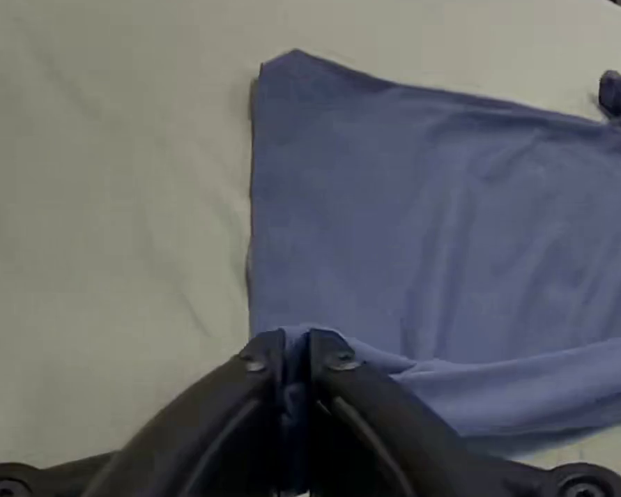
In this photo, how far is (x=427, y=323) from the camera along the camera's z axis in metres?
0.25

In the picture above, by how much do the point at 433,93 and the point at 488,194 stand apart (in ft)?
0.41

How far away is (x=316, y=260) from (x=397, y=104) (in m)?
0.18

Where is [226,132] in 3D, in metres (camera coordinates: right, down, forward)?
(-0.067, -0.090, 0.298)

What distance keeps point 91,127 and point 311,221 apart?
189 mm

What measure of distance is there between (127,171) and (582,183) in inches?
16.49

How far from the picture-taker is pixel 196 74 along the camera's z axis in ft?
1.07

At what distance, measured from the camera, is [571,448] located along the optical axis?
199 millimetres

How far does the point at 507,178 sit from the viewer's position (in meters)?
0.33

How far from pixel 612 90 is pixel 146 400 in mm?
603

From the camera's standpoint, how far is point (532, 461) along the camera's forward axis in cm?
18.4

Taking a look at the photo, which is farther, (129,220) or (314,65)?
(314,65)

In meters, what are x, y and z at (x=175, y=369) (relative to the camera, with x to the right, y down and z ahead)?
(-0.072, 0.069, 0.205)

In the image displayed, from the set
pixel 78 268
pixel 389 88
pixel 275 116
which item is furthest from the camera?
pixel 389 88

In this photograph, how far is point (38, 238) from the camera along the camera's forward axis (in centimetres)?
22.0

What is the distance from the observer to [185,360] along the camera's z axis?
0.21 metres

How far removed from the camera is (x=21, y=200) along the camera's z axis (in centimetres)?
22.8

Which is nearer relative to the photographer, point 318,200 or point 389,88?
point 318,200

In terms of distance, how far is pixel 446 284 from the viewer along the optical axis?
26.7 centimetres

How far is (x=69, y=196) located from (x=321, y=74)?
9.11 inches

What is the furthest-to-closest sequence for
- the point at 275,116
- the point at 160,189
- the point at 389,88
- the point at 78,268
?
the point at 389,88, the point at 275,116, the point at 160,189, the point at 78,268

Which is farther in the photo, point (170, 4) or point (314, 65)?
point (170, 4)

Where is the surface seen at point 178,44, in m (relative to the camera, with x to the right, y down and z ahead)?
(-0.135, -0.203, 0.349)
